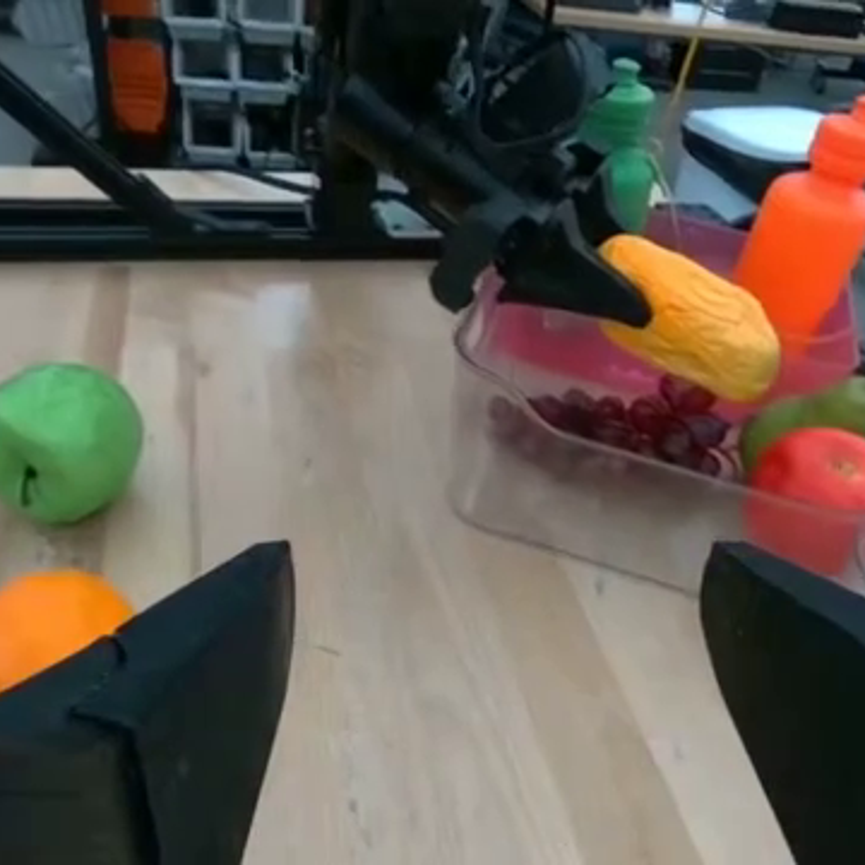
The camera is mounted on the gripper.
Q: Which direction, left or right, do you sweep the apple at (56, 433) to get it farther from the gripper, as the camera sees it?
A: left
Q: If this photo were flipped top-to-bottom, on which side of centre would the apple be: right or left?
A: left
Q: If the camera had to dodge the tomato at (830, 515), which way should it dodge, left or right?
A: left
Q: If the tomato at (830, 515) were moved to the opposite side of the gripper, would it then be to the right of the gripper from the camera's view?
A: no
